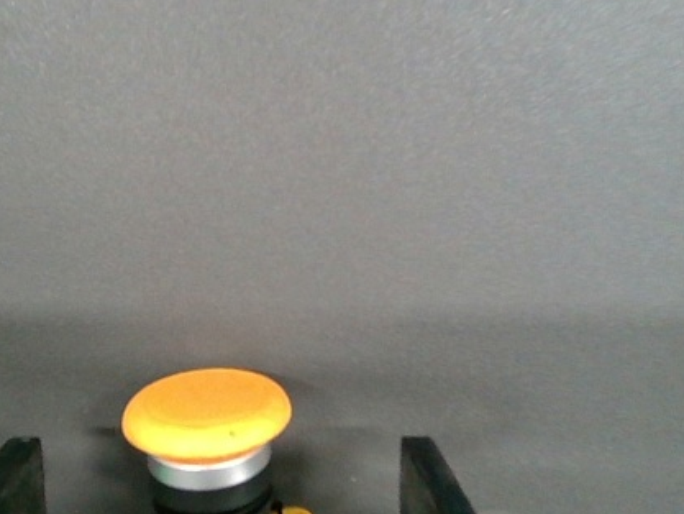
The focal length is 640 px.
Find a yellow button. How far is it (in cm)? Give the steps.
Pixel: (204, 416)
Opposite edges: (124, 428), (290, 404)
Span in the image = √((290 - 124)² + (428 - 404)²) = 168 px
Physical span ≈ 3.8 cm
Distance from the camera = focal length · physical span / span in the image = 640 · 3.8 / 168 = 14.5 cm
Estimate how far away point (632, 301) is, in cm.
16.3
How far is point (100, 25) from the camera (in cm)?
15.7
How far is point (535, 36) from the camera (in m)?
0.156
